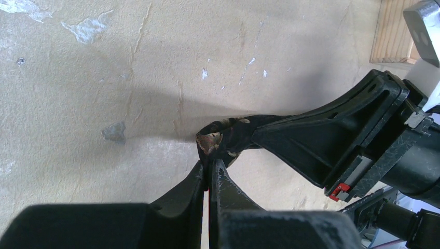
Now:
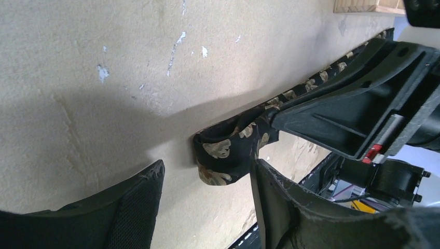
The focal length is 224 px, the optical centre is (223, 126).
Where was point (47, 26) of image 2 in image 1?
[186, 43]
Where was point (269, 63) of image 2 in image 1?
[310, 91]
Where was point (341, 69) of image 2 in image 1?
hidden
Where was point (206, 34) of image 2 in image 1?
[267, 62]
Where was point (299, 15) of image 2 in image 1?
[337, 59]
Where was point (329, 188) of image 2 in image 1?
[366, 233]
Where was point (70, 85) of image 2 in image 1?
[187, 77]
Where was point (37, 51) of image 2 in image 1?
[178, 55]
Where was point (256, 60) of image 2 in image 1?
[300, 88]
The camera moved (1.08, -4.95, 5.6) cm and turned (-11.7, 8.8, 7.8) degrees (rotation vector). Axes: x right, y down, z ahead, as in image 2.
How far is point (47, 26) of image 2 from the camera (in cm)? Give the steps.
Match in image 1: (186, 43)
Lens distortion: small
With the camera's turn undone = (186, 43) rotated by (11.7, -8.8, -7.8) degrees = (127, -10)
Parallax in x = 127 - 47 = 80 px
Pixels from centre = 127 - 223 = -96 px
Depth = (focal length * move right - pixels from centre * move ahead) / parallax = (224 * 1.08 - (-96) * 5.6) / 80 = (241.92 - (-537.6)) / 80 = 779.52 / 80 = 9.7 cm
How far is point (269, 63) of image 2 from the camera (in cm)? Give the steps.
Match in image 1: (310, 91)
Lens distortion: small
With the camera's turn undone = (310, 91) rotated by (11.7, -8.8, -7.8) degrees = (268, 35)
Parallax in y = 35 - 63 = -28 px
Pixels from centre = 35 - 126 = -91 px
Depth = (focal length * move down - pixels from centre * move ahead) / parallax = (224 * (-4.95) - (-91) * 5.6) / (-28) = (-1108.8 - (-509.6)) / (-28) = -599.2 / (-28) = 21.4 cm
